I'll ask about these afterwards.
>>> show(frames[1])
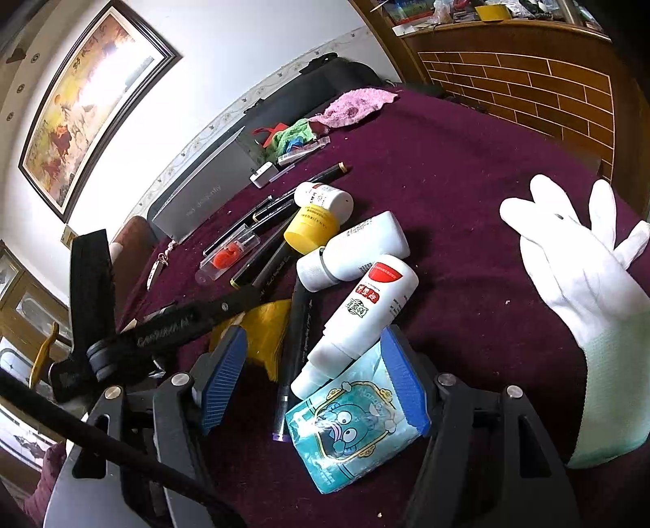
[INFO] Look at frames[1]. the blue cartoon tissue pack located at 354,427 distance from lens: 100 mm
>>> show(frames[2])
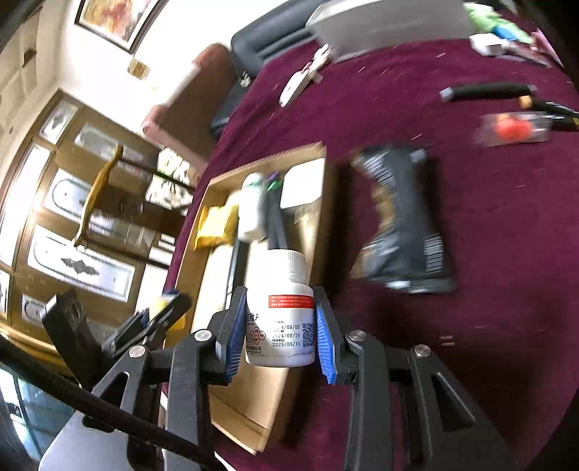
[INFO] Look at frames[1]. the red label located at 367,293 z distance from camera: 132 mm
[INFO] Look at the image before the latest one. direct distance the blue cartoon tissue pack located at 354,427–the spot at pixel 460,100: 1208 mm
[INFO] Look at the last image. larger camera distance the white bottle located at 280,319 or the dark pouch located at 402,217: the dark pouch
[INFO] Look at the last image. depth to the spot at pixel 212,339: 75 mm
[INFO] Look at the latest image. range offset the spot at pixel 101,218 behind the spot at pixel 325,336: 2168 mm
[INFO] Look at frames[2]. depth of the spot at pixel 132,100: 1925 mm
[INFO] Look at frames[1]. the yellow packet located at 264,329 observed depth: 172 mm
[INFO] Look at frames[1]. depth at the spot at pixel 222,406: 80 mm
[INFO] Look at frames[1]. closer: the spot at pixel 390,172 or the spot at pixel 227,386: the spot at pixel 227,386
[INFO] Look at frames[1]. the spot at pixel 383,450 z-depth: 84 mm
